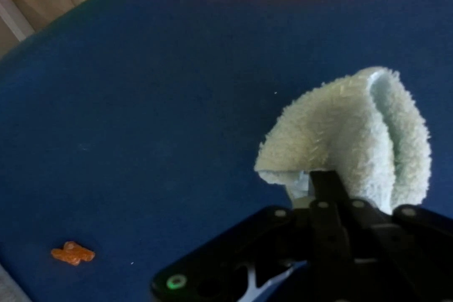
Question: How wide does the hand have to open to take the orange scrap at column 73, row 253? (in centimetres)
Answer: 2 centimetres, roughly.

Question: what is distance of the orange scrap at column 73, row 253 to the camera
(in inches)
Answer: Estimated at 12 inches.

